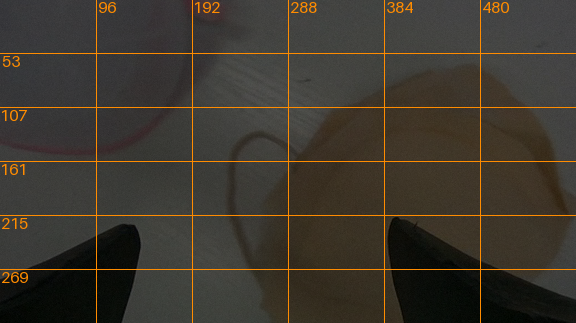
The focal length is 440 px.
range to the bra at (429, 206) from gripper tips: 0.112 metres
